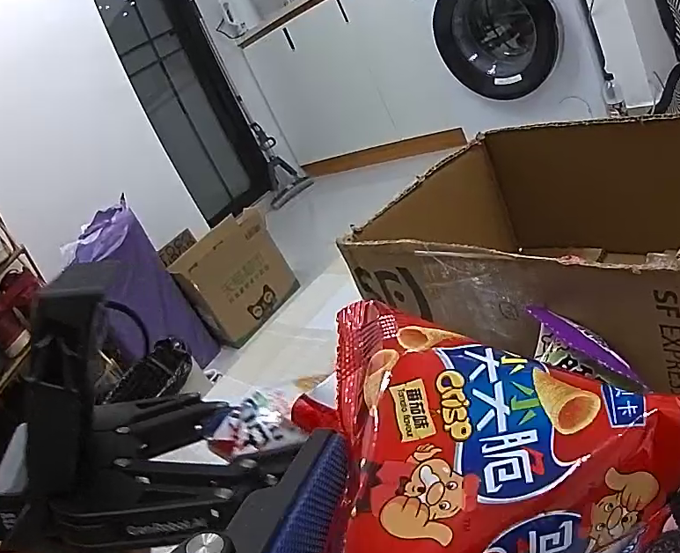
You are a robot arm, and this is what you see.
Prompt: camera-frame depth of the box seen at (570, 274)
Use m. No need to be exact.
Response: 0.19 meters

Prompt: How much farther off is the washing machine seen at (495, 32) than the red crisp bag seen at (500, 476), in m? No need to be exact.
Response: 2.18 meters

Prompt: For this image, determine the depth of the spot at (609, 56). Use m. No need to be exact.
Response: 2.02 meters

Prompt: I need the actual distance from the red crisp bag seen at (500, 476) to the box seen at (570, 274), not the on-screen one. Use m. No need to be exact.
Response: 0.13 meters

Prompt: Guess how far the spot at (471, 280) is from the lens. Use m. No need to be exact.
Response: 0.24 meters

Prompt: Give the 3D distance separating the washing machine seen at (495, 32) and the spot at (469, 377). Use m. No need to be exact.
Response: 2.54 meters

